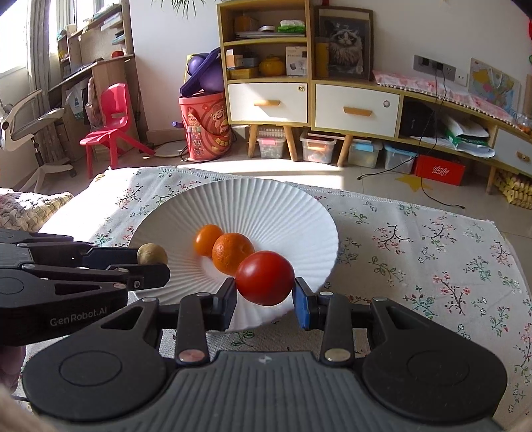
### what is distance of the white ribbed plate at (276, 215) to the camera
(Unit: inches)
Its depth is about 11.0 inches.

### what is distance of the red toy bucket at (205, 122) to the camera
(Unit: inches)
Its depth is about 43.6 inches.

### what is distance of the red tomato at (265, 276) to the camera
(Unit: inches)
Its depth is about 5.0 inches.

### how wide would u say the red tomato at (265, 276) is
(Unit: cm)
3.2 centimetres or so.

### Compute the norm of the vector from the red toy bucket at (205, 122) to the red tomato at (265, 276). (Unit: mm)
Approximately 1152 millimetres.

